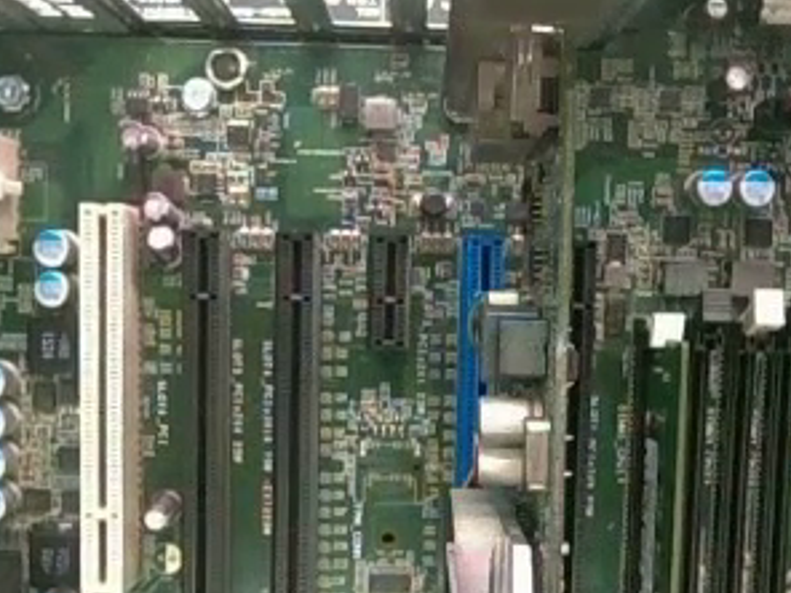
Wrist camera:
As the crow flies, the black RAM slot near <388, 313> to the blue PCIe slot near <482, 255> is 1 inch.
